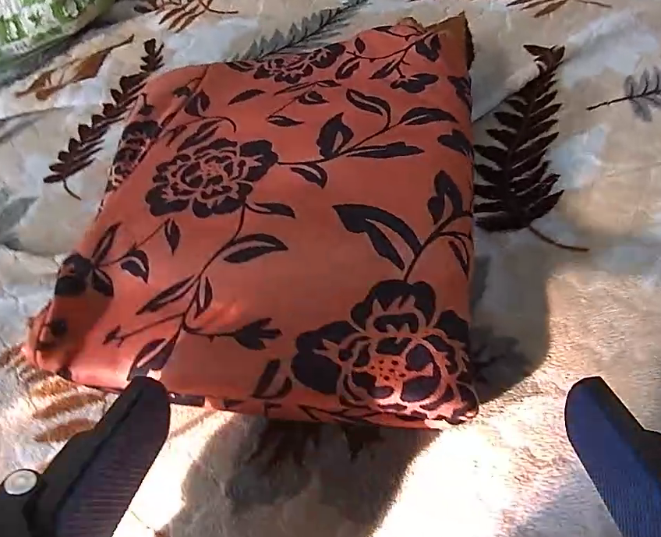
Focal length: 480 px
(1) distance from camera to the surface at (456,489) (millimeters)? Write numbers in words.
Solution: one hundred ninety-four millimetres
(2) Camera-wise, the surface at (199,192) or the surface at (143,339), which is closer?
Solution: the surface at (143,339)
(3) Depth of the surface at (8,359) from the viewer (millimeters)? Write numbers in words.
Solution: two hundred eighty millimetres
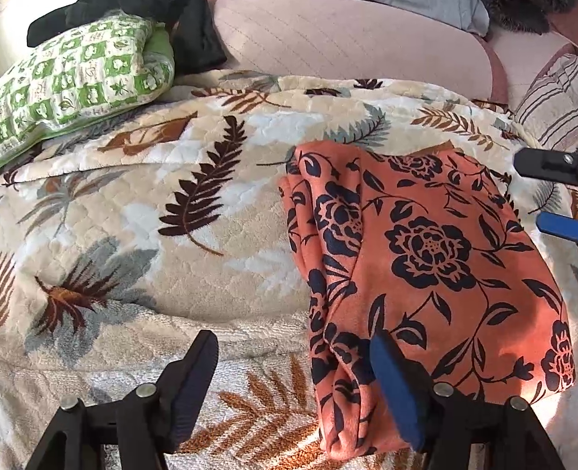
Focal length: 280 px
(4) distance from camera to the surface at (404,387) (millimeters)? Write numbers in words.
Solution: seventy-five millimetres
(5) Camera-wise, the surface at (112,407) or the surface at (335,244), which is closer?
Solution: the surface at (112,407)
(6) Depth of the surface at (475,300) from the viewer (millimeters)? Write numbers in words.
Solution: one hundred fifty-eight millimetres
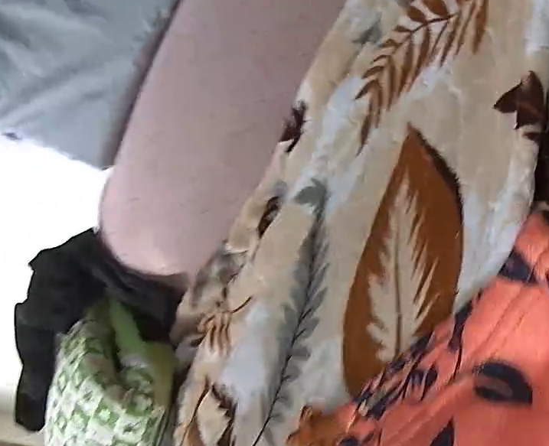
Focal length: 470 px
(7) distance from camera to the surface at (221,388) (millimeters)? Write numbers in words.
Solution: four hundred fifty-nine millimetres
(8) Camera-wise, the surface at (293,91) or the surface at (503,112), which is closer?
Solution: the surface at (503,112)
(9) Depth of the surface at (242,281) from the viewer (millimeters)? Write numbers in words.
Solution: four hundred ninety-one millimetres
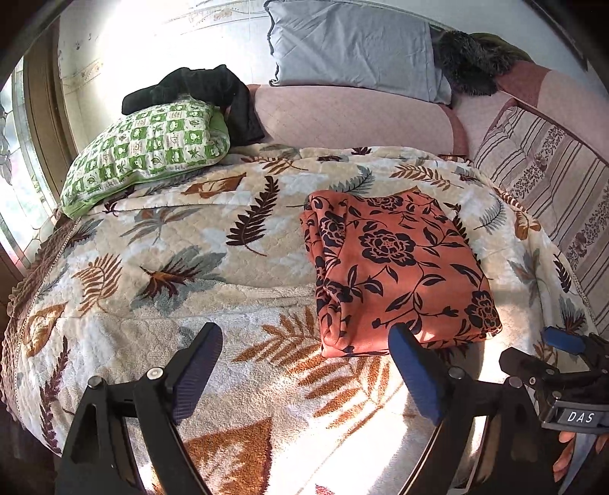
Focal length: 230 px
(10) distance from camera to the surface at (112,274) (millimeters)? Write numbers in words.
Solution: two hundred ninety-seven millimetres
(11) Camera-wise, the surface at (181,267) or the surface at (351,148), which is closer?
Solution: the surface at (181,267)
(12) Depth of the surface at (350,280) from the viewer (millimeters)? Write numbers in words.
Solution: two hundred forty-three millimetres
